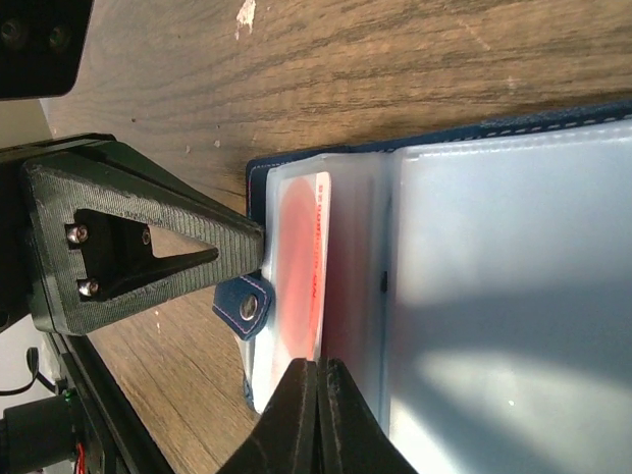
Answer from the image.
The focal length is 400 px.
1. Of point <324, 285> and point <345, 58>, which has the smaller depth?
Point <324, 285>
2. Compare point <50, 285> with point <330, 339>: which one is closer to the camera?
Point <330, 339>
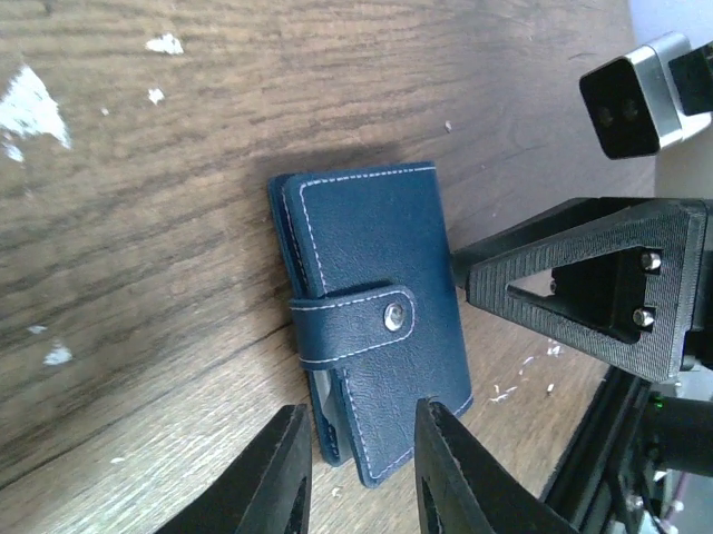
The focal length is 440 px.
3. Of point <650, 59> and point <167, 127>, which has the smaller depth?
Point <167, 127>
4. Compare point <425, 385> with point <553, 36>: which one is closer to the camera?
Point <425, 385>
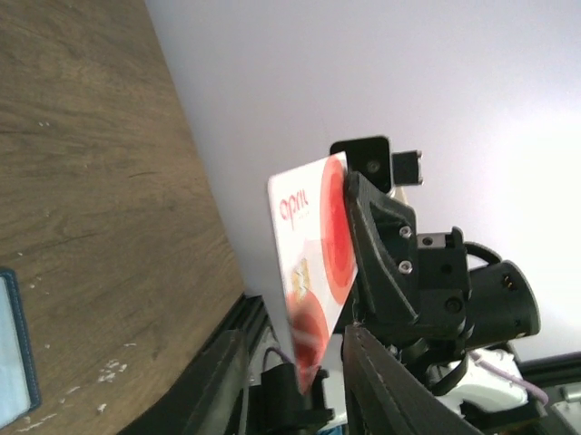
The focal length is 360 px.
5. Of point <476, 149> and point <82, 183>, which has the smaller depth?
Point <82, 183>
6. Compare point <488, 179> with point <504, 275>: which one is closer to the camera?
Point <504, 275>
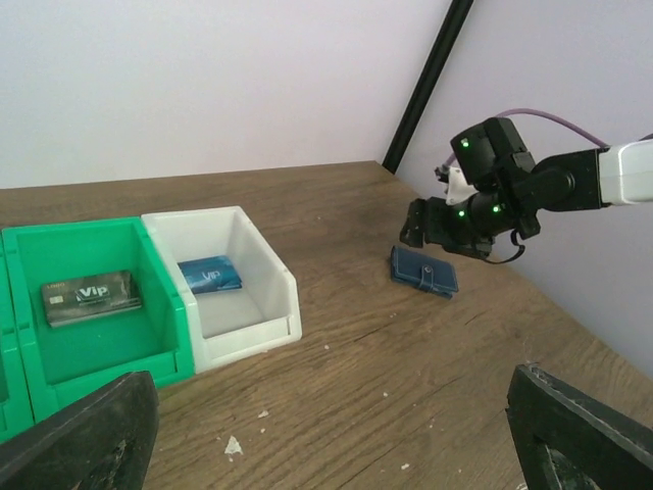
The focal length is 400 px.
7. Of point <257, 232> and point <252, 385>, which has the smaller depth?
Point <252, 385>
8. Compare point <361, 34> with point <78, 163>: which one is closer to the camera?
Point <78, 163>
